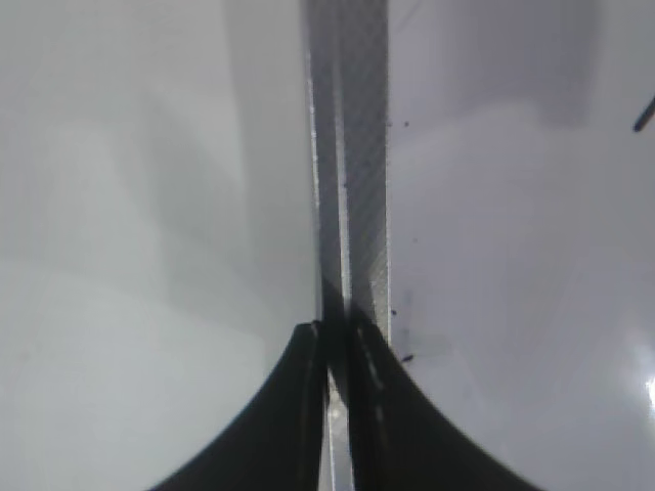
Query: Estimate how far from the lens the spot at [249, 38] is.
Result: It's 10.9 cm away.
Query: Less than 20 cm between the lens and the spot at [424, 260]?
Result: yes
Query: distance camera the spot at [253, 443]
Result: I'd estimate 7.1 cm.
Query: What's the range from the camera to the spot at [169, 163]?
Result: I'd estimate 11.8 cm.
Query: Which is farther out, the spot at [512, 123] or the spot at [95, 438]?
Result: The spot at [95, 438] sits farther back.
Query: Say whether the spot at [224, 343] is located less than 10 cm from the camera that shot this.
Result: no
Query: Q: distance between the spot at [424, 260] and the spot at [253, 443]?
Result: The distance is about 7.1 cm.
